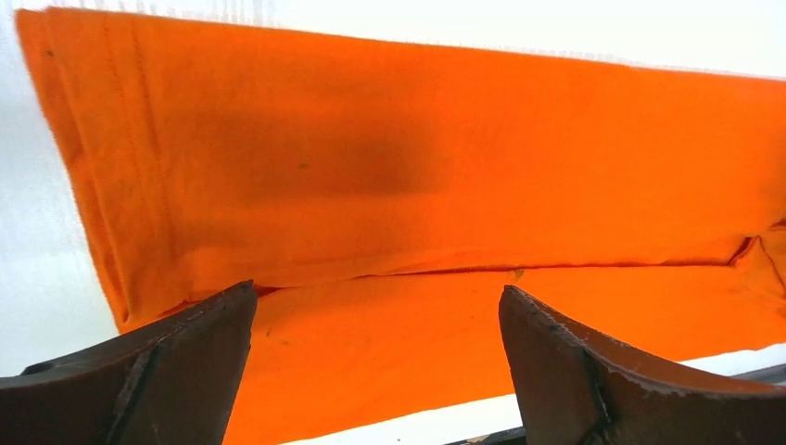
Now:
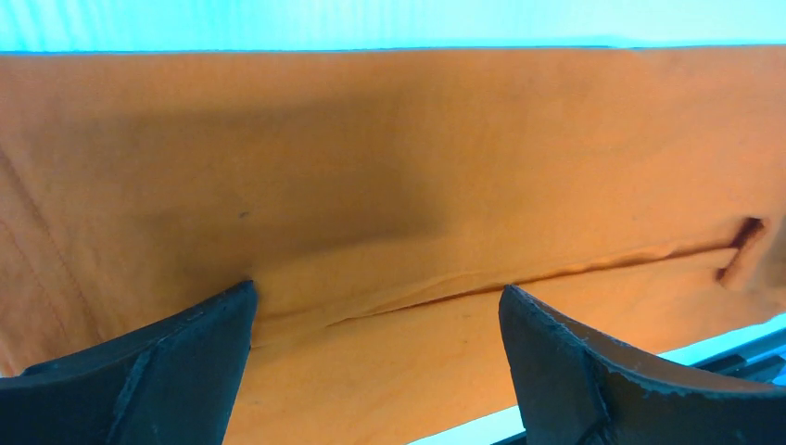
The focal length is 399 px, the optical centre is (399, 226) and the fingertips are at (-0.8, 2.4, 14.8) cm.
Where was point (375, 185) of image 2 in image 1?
[409, 155]
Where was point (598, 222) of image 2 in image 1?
[594, 218]
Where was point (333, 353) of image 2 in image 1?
[356, 304]
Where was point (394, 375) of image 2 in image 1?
[405, 338]
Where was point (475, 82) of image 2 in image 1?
[499, 79]
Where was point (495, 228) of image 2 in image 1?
[506, 210]
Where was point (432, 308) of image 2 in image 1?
[445, 277]
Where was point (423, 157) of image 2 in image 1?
[450, 136]
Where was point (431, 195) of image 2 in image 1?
[454, 170]
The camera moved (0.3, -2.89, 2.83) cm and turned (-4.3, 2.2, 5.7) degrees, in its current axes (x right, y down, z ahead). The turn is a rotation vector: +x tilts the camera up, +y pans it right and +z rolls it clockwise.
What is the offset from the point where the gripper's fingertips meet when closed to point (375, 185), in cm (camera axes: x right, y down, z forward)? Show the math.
Match in image 1: (409, 155)
Lens distortion: small
Corrected for the turn = (409, 155) rotated by (4.3, -2.2, -5.7) degrees = (385, 124)
Parallax in y = 124 − 185 = -61 px
Pixels from centre = 124 − 226 = -102 px
Depth = (focal length × move down − pixels from centre × move ahead) ÷ parallax = (399 × (-2.89) − (-102) × 2.83) ÷ (-61) = (-1153.11 − (-288.66)) ÷ (-61) = -864.45 ÷ (-61) = 14.2 cm
Right of the camera = (x − centre x) × depth ÷ focal length = (375 − 399) × 14.2 ÷ 399 = -0.9 cm
Down from the camera = (y − centre y) × depth ÷ focal length = (185 − 226) × 14.2 ÷ 399 = -1.5 cm
Offset = (right, down, depth) − fingertips = (-0.9, -1.5, 14.2) − (-0.8, 2.4, 14.8) = (-0.1, -3.9, -0.6) cm
Would the fingertips close on that exact spot? no
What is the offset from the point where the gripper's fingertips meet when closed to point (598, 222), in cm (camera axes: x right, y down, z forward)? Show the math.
Match in image 1: (594, 218)
Lens distortion: small
Corrected for the turn = (594, 218) rotated by (4.3, -2.2, -5.7) degrees = (573, 170)
Parallax in y = 170 − 222 = -52 px
Pixels from centre = 170 − 226 = -56 px
Depth = (focal length × move down − pixels from centre × move ahead) ÷ parallax = (399 × (-2.89) − (-56) × 2.83) ÷ (-52) = (-1153.11 − (-158.48)) ÷ (-52) = -994.63 ÷ (-52) = 19.1 cm
Right of the camera = (x − centre x) × depth ÷ focal length = (598 − 399) × 19.1 ÷ 399 = 9.5 cm
Down from the camera = (y − centre y) × depth ÷ focal length = (222 − 226) × 19.1 ÷ 399 = -0.2 cm
Offset = (right, down, depth) − fingertips = (9.5, -0.2, 19.1) − (-0.8, 2.4, 14.8) = (10.3, -2.6, 4.3) cm
Would the fingertips close on that exact spot? no
